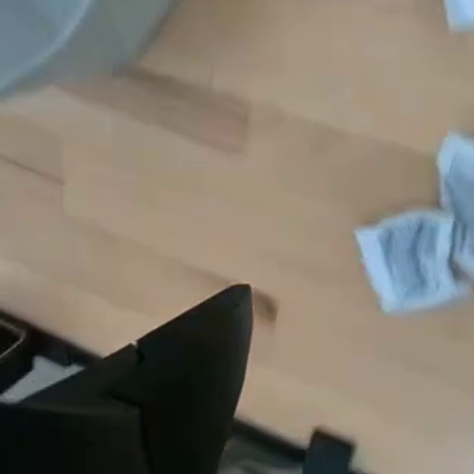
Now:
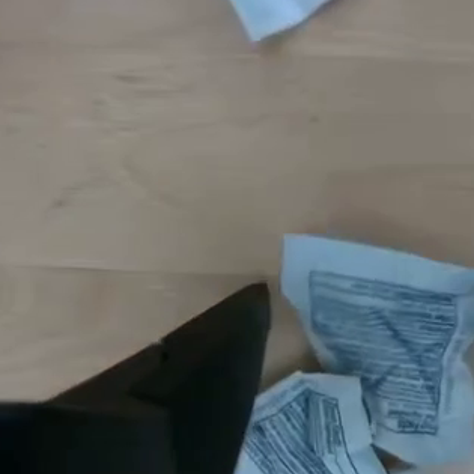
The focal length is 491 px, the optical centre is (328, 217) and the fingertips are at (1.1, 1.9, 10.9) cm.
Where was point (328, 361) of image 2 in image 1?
[446, 204]
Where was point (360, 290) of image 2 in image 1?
out of view
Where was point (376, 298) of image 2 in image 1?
out of view
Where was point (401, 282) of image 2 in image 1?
out of view
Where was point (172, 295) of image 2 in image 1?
[377, 154]
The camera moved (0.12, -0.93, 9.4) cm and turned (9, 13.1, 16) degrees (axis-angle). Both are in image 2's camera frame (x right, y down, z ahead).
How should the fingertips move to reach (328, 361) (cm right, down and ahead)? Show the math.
Match in image 1: (446, 204)
Lens distortion: small
Without the rotation = (446, 204) rotated by (-9, -13.1, -16) degrees = (336, 264)
Shift in y = 264 - 361 = -97 px
Pixels from centre = 264 - 217 = 47 px
Depth = (focal length × move down - pixels from centre × move ahead) / shift = (491 × (-0.93) - 47 × 9.4) / (-97) = (-456.63 - 441.8) / (-97) = -898.43 / (-97) = 9.3 cm
Right of the camera = (x - centre x) × depth / focal length = (328 - 328) × 9.3 / 491 = 0.0 cm
Down from the camera = (y - centre y) × depth / focal length = (361 - 217) × 9.3 / 491 = 2.7 cm
From the fingertips = (right, down, depth) - fingertips = (0.0, 2.7, 9.3) - (1.1, 1.9, 10.9) = (-1.1, 0.8, -1.6) cm
Is that point where the fingertips would close? yes
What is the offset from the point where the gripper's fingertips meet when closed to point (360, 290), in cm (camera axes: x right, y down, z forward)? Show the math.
Match in image 1: out of view, so can't triangulate
Depth by eye ≈ 9.2 cm
Right of the camera = (x - centre x) × depth / focal length = (360 - 328) × 9.2 / 491 = 0.6 cm
Down from the camera = (y - centre y) × depth / focal length = (290 - 217) × 9.2 / 491 = 1.4 cm
From the fingertips = (right, down, depth) - fingertips = (0.6, 1.4, 9.2) - (1.1, 1.9, 10.9) = (-0.5, -0.5, -1.7) cm
Is that point where the fingertips would close? maybe
